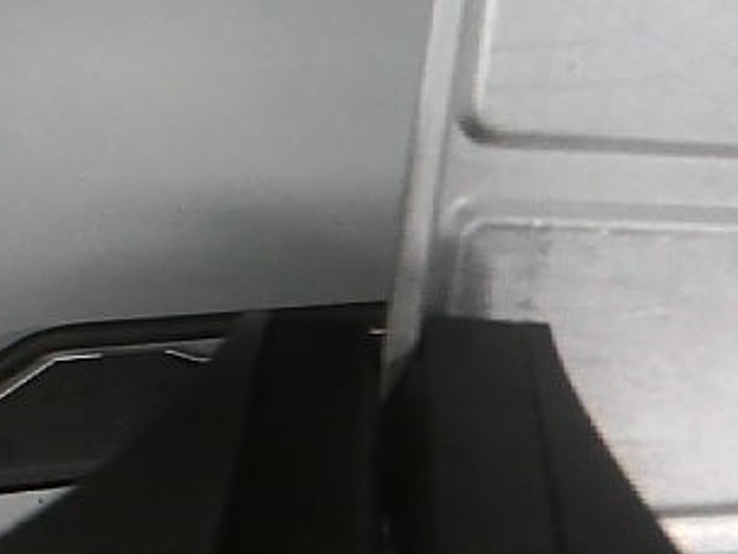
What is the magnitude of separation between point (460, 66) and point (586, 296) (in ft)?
0.112

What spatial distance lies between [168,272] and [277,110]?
0.164m

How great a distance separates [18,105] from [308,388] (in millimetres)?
889

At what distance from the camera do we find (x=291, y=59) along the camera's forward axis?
3.351 ft

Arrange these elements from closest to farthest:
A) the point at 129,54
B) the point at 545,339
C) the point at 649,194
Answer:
the point at 545,339, the point at 649,194, the point at 129,54

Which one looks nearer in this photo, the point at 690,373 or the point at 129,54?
the point at 690,373

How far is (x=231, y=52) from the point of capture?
956 mm

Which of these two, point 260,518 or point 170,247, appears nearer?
point 260,518

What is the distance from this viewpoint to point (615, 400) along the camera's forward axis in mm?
155

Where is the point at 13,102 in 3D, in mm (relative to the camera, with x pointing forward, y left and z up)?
(941, 283, 138)

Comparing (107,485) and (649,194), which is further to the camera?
(649,194)

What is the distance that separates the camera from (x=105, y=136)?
949mm

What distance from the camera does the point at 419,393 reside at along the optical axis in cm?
11.1

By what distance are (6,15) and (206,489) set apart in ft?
2.865

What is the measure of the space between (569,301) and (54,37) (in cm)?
84.6

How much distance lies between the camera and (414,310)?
0.130m

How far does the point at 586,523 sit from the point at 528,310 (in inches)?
2.17

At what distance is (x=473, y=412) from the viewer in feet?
0.352

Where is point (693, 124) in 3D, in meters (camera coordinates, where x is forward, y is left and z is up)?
(0.149, -0.041, 0.019)

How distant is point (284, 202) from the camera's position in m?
1.015

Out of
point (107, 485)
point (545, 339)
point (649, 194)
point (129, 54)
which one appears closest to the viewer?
point (107, 485)

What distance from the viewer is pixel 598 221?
0.150 meters

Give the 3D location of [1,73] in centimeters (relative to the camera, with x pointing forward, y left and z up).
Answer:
(92.9, 28.9, 16.0)
